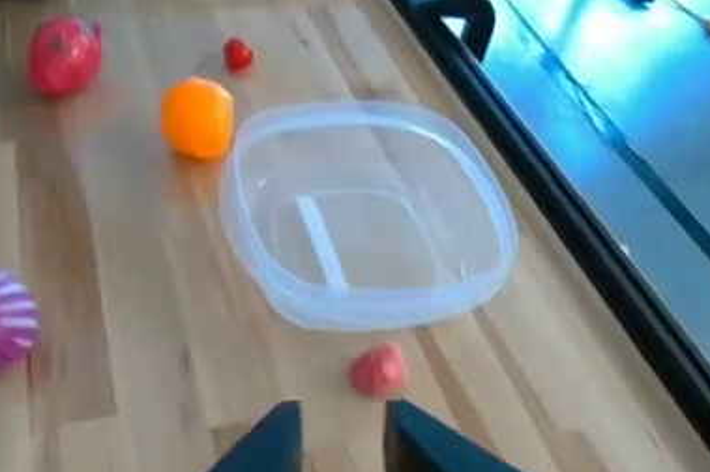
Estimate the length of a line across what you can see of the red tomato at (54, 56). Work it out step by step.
Real size ≈ 4.9 cm
Opposite edges: (29, 56), (100, 56)
Size in pixels = 100 − 29 = 71 px
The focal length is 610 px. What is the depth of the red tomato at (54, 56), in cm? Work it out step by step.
Distance = focal length × real size ÷ size in pixels = 610 × 4.9 ÷ 71 = 42.1 cm
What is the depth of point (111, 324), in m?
0.35
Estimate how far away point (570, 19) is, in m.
2.58
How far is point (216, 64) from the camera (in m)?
0.51
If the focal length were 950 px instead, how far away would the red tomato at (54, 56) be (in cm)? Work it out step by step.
Distance = focal length × real size ÷ size in pixels = 950 × 4.9 ÷ 71 = 65.6 cm
